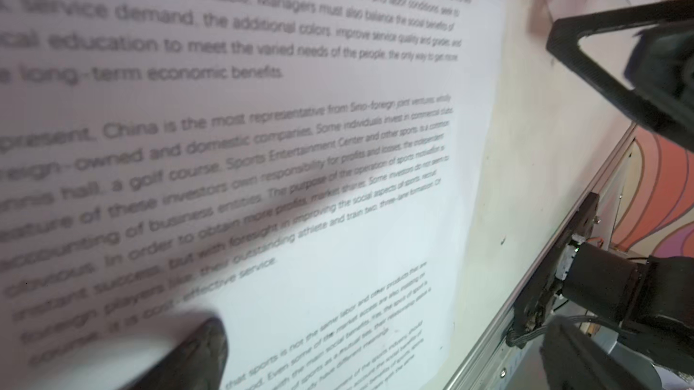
**Is the page at pixel x=211, y=55 to your left, gripper-wise?**
yes

**up or down in the cam view to aim at the page at pixel x=211, y=55**
up

**Advance the TCP 0.31 inches along its approach direction: would it remain short of the page at pixel x=211, y=55?**
yes

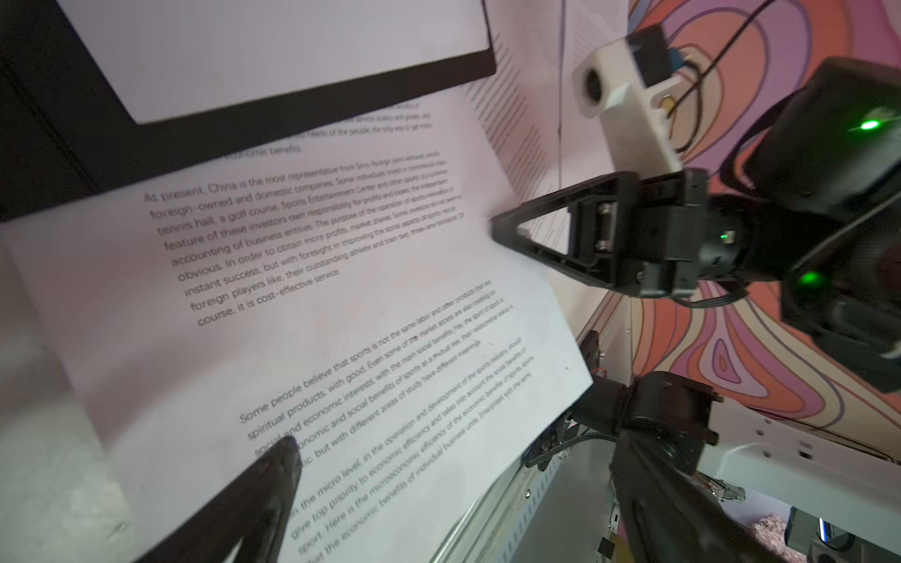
**Is the page at pixel x=186, y=57 to your left, gripper-wise?**
yes

**up or down in the cam view to aim at the page at pixel x=186, y=57**
up

**Advance the TCP 2.1 inches along its approach direction: would it remain short of the page at pixel x=186, y=57?**
yes

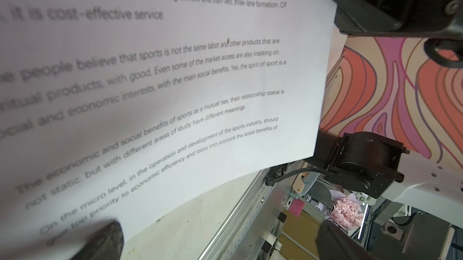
**Is the page to your left, gripper-wise?**
yes

**up or down in the cam view to aim at the page**
up

